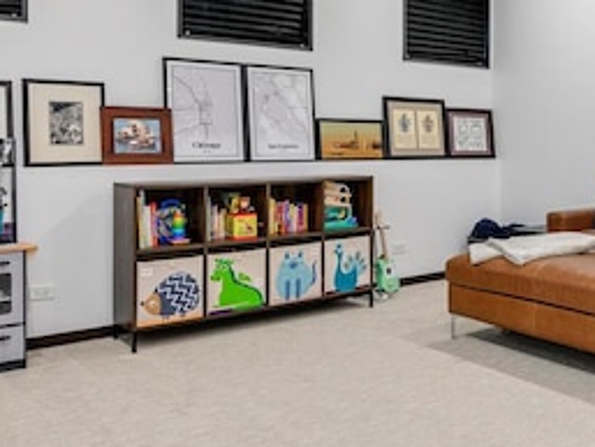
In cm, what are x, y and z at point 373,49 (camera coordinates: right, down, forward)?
(60, -134, 560)

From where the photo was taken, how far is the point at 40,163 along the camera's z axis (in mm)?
4509

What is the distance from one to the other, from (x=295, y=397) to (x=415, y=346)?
0.94 m

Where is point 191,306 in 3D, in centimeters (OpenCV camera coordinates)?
(-57, 46, 460)

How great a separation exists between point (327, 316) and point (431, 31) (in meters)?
2.51

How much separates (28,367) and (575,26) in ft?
14.0

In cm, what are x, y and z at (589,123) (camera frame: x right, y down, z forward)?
(224, -76, 530)

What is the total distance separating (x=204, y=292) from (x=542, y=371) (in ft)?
6.71

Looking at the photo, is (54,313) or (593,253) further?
(54,313)

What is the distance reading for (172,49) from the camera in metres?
4.85

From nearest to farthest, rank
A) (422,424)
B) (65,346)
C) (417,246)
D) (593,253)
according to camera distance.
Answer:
(422,424)
(593,253)
(65,346)
(417,246)

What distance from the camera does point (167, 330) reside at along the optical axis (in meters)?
4.79

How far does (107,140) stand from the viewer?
469cm

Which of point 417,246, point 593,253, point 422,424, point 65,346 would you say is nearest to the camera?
point 422,424

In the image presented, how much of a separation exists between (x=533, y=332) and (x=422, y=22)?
10.1 feet

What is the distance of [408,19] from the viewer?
5743 millimetres

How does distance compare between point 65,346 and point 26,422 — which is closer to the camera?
point 26,422

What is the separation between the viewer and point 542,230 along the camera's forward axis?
17.8 ft

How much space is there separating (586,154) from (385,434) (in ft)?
10.8

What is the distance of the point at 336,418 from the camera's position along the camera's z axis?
3.21 meters

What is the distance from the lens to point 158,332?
4.79 m

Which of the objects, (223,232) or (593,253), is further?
(223,232)

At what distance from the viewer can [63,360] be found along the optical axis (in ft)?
14.3
